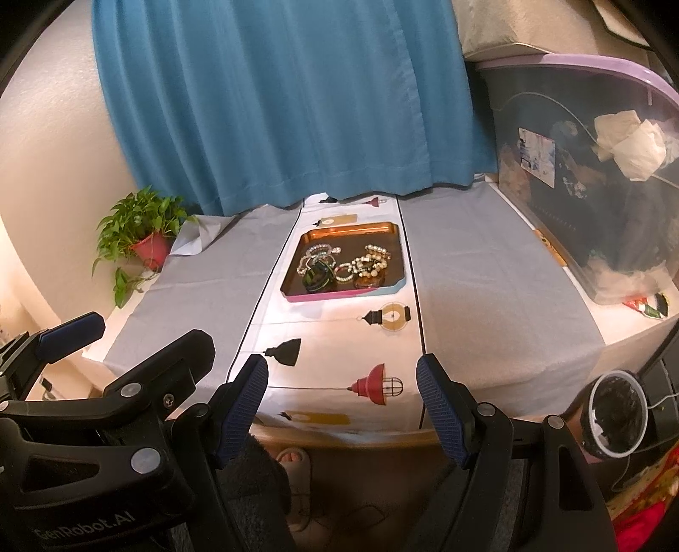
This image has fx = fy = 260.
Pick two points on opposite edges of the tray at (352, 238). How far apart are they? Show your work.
Physical span ≈ 25.7 cm
Edges: (288, 267), (402, 256)
Span in pixels = √((402 - 288)² + (267 - 256)²) = 115 px
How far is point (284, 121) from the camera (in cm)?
69.2
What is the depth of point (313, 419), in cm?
41.4
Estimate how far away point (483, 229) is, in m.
0.56
